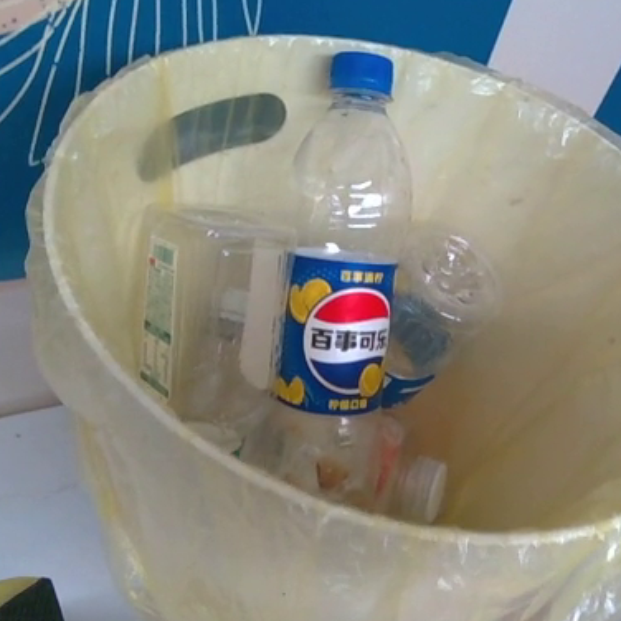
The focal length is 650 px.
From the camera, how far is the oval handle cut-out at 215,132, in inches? 12
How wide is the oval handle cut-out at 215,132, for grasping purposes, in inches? 1
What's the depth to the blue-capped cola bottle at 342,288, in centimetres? 30
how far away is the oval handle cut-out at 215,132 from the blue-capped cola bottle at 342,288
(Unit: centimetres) 10
